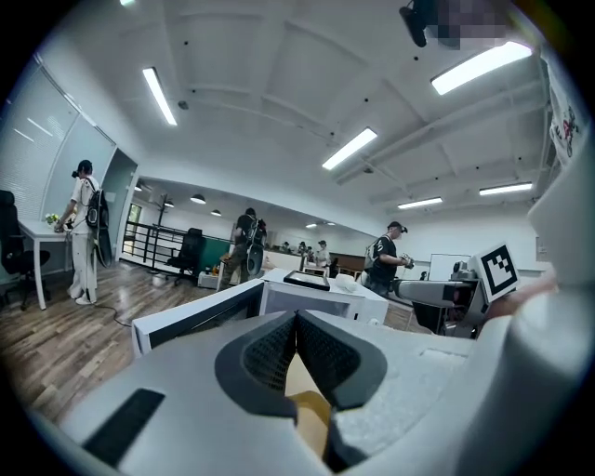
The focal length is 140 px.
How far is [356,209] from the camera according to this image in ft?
14.497

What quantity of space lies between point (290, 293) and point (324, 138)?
2.508 m

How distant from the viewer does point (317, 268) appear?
4227 millimetres

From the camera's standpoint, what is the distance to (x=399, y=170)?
2926mm

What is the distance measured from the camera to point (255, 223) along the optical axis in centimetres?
198.9

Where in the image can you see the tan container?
(311, 414)

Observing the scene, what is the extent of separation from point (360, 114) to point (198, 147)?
12.232 ft

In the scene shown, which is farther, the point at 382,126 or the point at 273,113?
the point at 273,113

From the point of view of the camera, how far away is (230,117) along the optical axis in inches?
98.05

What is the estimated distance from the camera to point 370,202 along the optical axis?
4.583m

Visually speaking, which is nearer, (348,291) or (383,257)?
(348,291)

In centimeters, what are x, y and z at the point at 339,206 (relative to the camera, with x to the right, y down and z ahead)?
(131.0, -102.2, 416.9)

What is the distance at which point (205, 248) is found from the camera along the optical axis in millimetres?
2846

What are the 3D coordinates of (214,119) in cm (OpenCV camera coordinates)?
(-203.4, -296.5, 251.9)

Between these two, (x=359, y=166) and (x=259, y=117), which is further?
(x=359, y=166)

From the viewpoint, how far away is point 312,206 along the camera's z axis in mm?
3822

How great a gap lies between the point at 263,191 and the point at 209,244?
5.901 feet

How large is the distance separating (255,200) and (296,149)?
5.677 feet
